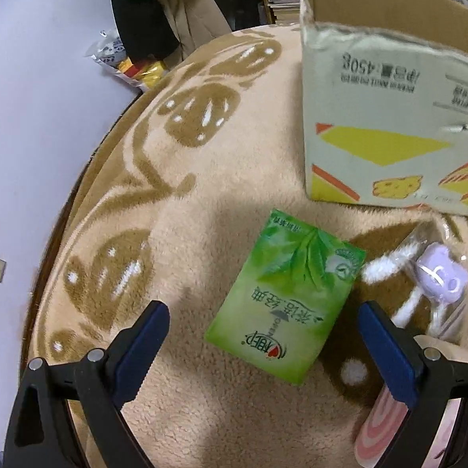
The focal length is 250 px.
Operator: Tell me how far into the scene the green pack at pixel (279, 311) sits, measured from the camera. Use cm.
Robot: It's roughly 10.4 centimetres from the lens.
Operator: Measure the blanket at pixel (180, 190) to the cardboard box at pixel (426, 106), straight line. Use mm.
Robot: The distance is about 172 millimetres.
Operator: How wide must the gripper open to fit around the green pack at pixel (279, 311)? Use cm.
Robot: Something like 4.9 centimetres.
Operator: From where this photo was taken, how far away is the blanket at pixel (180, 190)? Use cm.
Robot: It's roughly 18.2 centimetres from the lens.
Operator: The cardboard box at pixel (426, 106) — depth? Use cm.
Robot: Depth: 6.5 centimetres.
